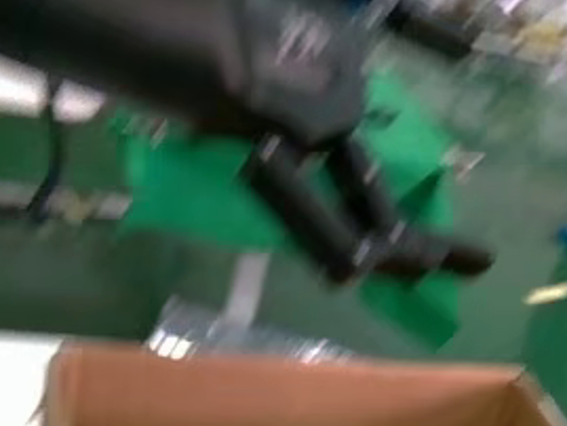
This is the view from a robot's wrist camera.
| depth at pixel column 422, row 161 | 1.44 meters |
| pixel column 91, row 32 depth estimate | 0.29 meters |
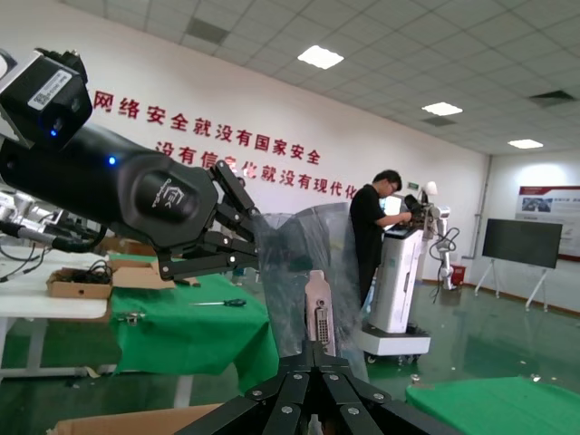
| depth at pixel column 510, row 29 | 4.07 meters |
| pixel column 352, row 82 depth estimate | 6.20 meters |
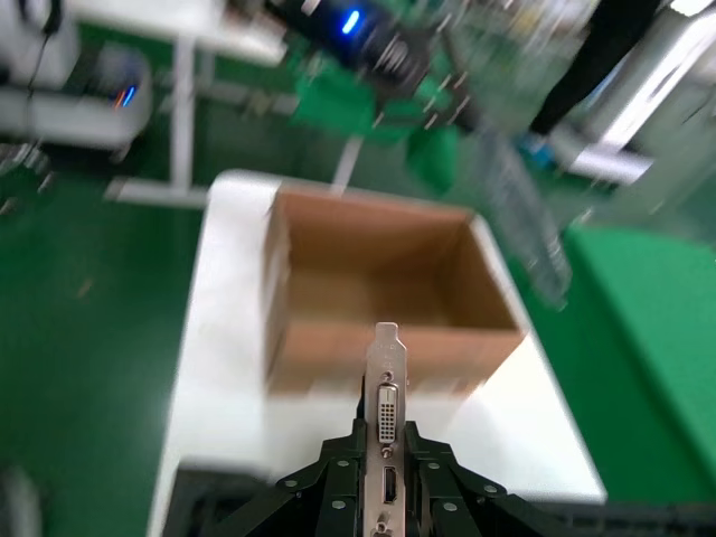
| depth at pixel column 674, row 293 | 1.09 meters |
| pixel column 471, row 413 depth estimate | 0.65 meters |
